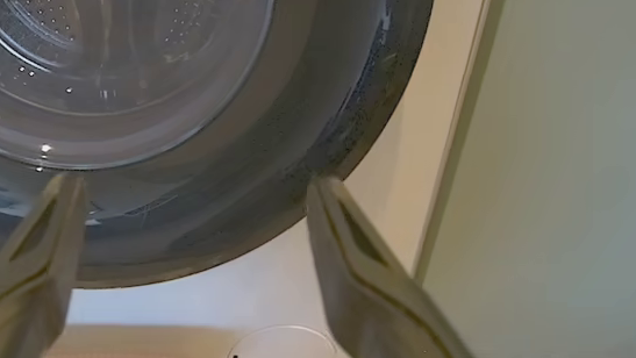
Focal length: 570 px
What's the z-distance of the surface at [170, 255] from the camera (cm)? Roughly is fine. about 45cm
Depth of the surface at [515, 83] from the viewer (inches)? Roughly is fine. about 18in
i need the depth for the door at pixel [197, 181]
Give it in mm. about 432mm
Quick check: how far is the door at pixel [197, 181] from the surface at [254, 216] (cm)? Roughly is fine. about 5cm
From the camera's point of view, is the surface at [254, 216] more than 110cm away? no
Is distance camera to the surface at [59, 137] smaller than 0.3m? no
